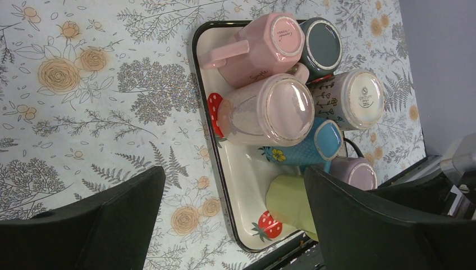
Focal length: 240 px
Question: In a top-to-bottom list of what's in the photo, would the dark mug at (321, 56) be placed after the blue mug at (316, 150)?
Answer: No.

Question: Treated as a south-up map, would the dark mug at (321, 56) lie to the south of the blue mug at (316, 150)?
Answer: Yes.

